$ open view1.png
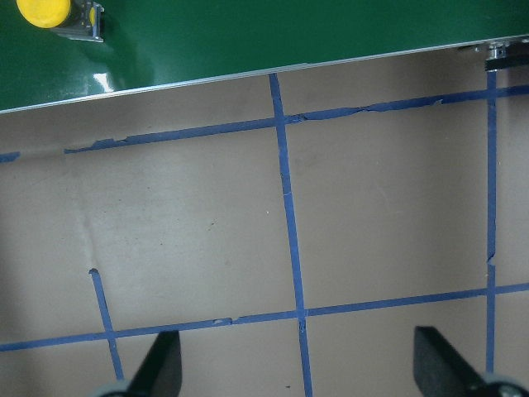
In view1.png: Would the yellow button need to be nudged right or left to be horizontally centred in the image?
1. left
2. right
2. right
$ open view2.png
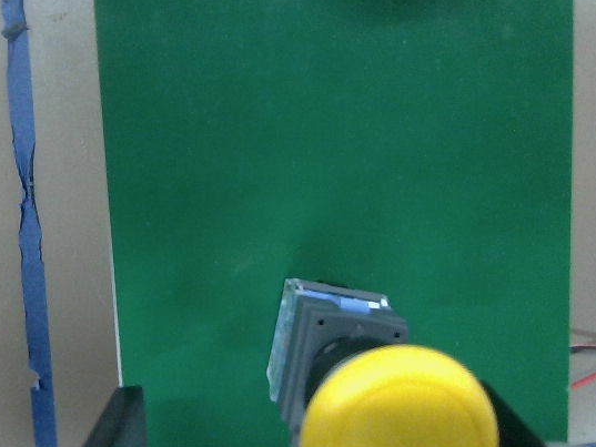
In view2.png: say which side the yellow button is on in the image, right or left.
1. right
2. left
1. right
